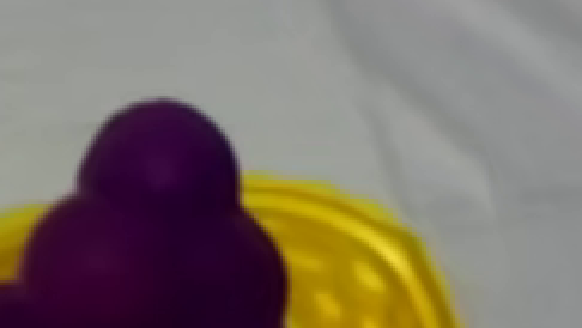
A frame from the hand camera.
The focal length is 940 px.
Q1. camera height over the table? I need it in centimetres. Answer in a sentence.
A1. It's 32.5 centimeters up.

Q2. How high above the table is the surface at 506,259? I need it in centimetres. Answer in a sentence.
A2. Its height is 0.0 centimeters.

